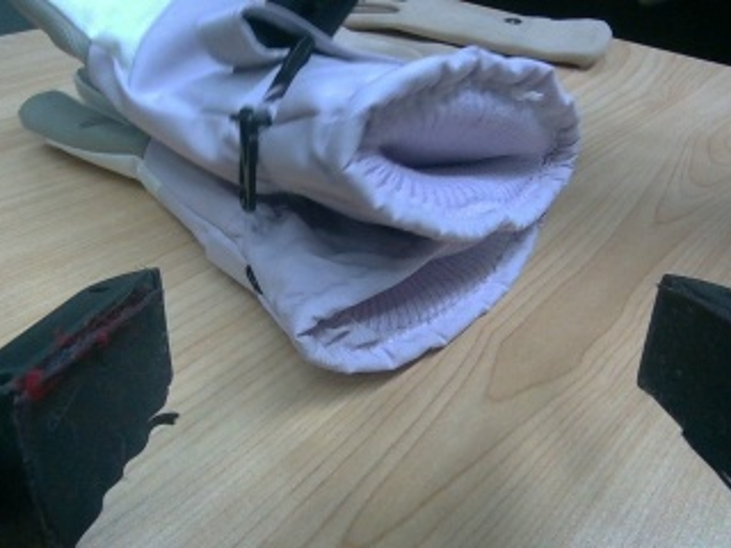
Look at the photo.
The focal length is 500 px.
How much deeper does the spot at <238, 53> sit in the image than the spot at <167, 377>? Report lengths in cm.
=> 8.0 cm
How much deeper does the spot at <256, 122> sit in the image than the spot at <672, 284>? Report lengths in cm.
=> 6.0 cm
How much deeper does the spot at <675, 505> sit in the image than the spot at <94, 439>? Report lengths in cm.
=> 5.8 cm
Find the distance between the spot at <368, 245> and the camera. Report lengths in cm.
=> 15.5 cm
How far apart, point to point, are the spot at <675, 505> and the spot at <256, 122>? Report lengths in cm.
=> 15.2 cm
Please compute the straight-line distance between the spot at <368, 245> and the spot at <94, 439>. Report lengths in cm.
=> 10.2 cm
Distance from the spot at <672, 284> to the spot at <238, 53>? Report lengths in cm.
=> 14.5 cm
